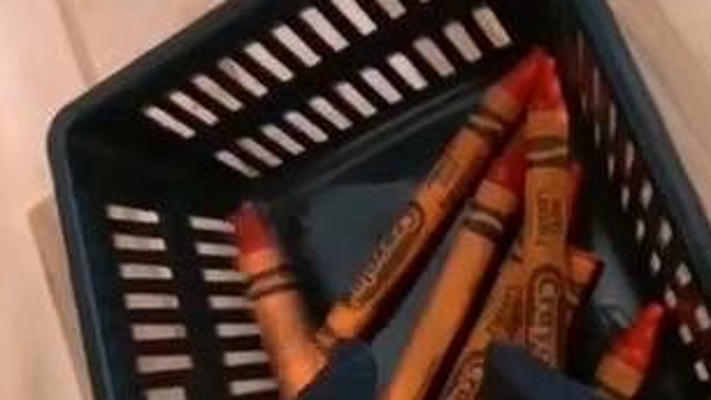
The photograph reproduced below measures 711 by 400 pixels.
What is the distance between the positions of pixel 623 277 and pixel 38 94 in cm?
19.5

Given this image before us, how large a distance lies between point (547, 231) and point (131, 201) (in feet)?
0.30

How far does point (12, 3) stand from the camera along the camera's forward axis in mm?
268

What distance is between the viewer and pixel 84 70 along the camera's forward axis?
244mm

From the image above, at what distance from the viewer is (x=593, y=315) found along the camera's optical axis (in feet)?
0.51

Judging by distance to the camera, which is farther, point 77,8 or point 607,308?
point 77,8

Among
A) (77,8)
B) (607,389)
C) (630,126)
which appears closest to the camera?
(630,126)

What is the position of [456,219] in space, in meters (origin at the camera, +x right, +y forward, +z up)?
(0.023, 0.169, -0.005)

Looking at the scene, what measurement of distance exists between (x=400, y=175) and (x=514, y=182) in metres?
0.03

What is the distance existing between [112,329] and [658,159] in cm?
10.6

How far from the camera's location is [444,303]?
0.531ft

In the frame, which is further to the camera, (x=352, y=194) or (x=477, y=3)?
(x=352, y=194)

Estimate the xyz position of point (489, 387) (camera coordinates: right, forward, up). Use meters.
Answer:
(0.017, 0.096, -0.024)

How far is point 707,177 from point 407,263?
0.212ft

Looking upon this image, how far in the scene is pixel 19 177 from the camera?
0.817 ft

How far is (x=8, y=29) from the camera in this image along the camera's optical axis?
266 mm

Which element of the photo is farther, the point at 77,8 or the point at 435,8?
the point at 77,8

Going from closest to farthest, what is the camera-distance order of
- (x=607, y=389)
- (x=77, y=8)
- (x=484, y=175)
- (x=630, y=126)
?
(x=630, y=126) → (x=607, y=389) → (x=484, y=175) → (x=77, y=8)

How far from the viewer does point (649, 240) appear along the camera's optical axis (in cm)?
13.1

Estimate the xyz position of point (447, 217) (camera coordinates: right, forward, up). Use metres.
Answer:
(0.021, 0.168, -0.004)

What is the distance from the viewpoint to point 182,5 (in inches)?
9.06

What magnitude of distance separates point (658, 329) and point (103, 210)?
0.12 m

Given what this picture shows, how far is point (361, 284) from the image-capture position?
0.17 metres
